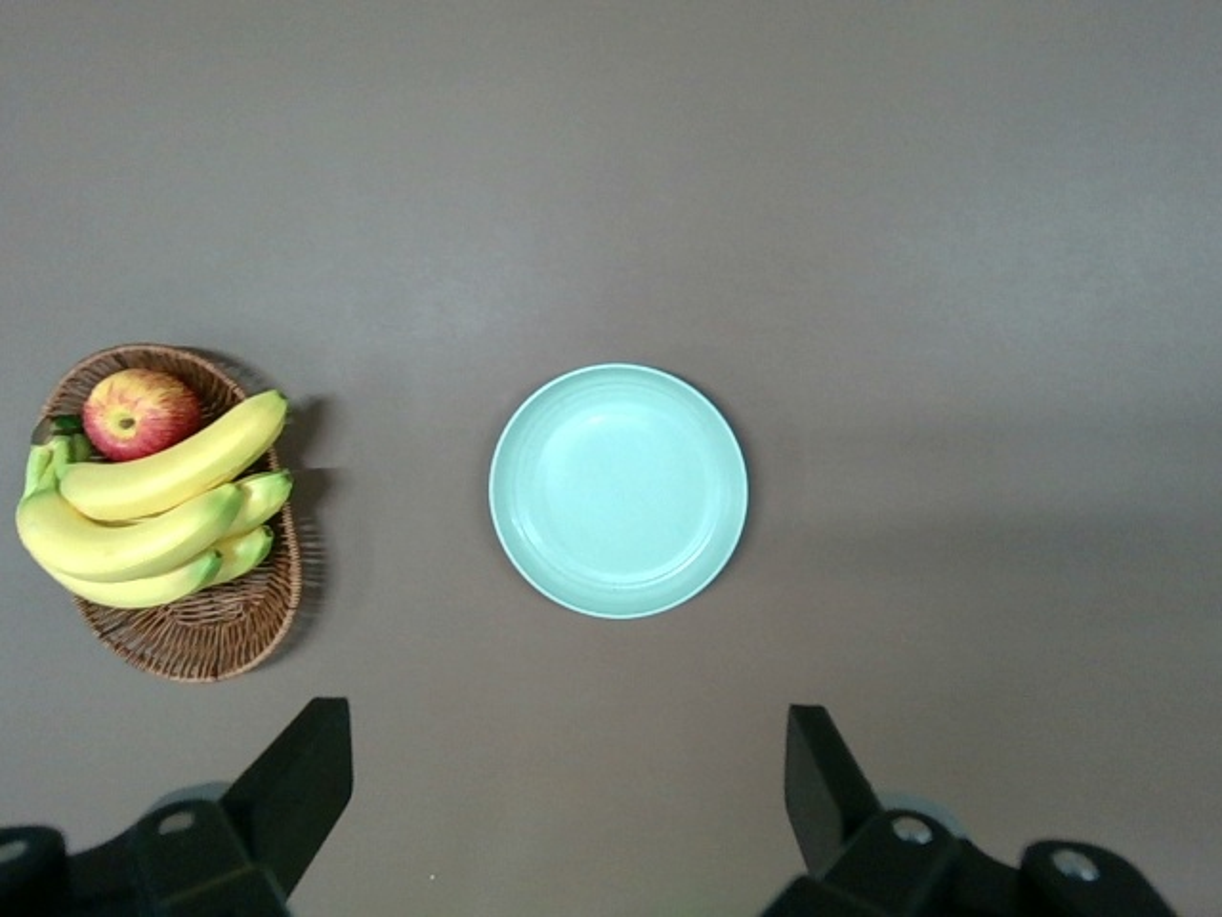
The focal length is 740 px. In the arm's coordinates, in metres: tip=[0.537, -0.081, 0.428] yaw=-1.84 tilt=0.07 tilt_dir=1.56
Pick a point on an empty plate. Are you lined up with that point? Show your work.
Empty plate: at (621, 490)
Where the gripper would land: (643, 487)
Gap right in the picture ≈ -0.017 m
Gap up in the picture ≈ -0.003 m
Picture right, in the arm's axes = (cos(yaw), sin(yaw)) = (cos(-1.84), sin(-1.84)) = (-0.266, -0.964)
Picture up, in the arm's axes = (-sin(yaw), cos(yaw)) = (0.964, -0.266)
Move = gap right * picture right + gap up * picture up = -0.017 * (-0.266, -0.964) + (-0.003) * (0.964, -0.266) = (0.002, 0.017) m
Target = tip + move = (0.537, -0.081) + (0.002, 0.017) = (0.539, -0.064) m
Distance to move = sqrt(0.002^2 + 0.017^2) = 0.017 m
Lined up (within 0.02 m)? 0.017 < 0.02, so yes
